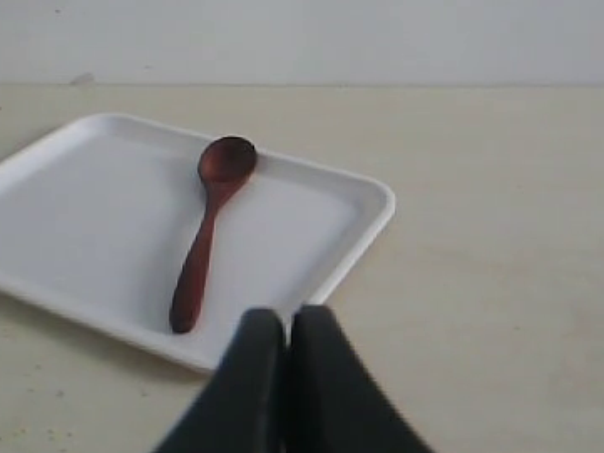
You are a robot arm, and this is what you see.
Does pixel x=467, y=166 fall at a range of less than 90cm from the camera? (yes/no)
yes
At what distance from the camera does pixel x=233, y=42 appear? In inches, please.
26.1in
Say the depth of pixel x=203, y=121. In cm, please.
63.3cm
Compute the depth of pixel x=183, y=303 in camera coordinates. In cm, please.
43.9cm
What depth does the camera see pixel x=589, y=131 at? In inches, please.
24.1in
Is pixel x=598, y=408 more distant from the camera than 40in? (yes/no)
no
